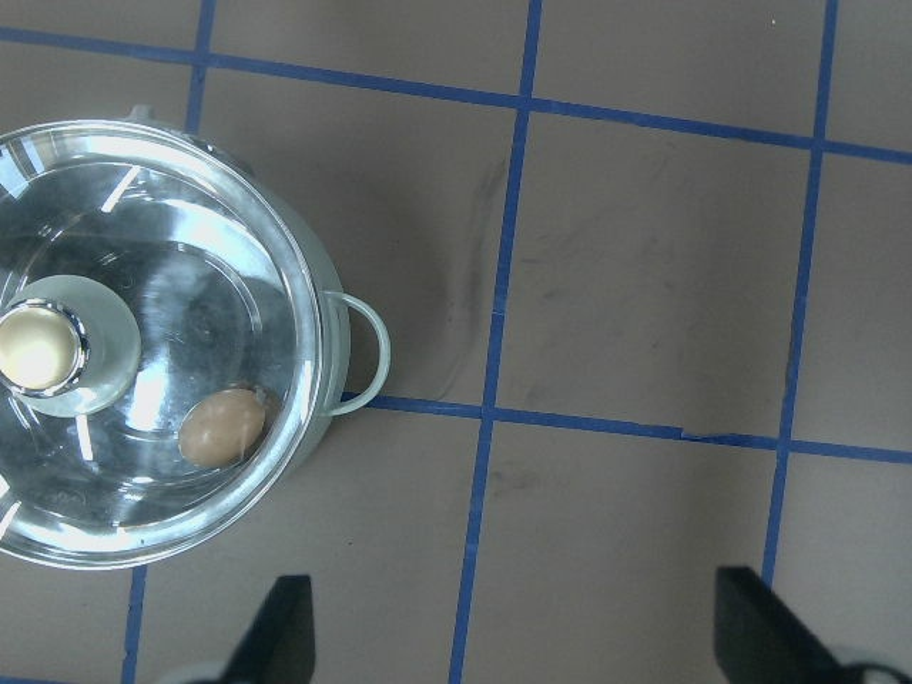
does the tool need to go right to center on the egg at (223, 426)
Nope.
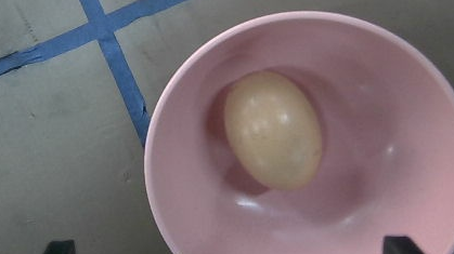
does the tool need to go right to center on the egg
Yep.
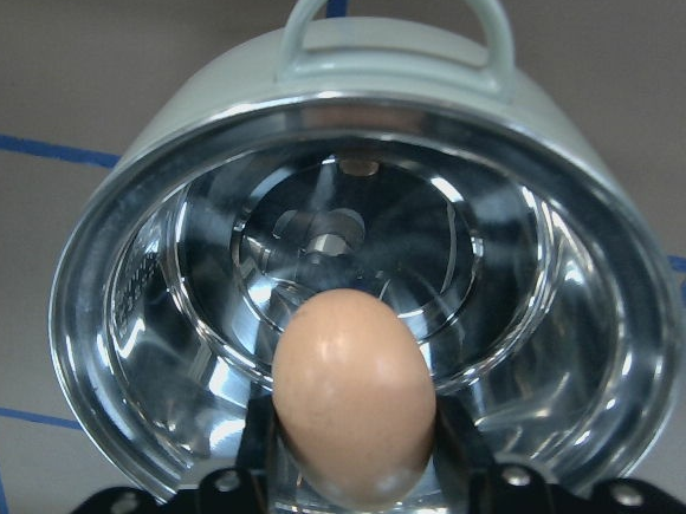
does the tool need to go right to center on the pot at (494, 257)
Yep.
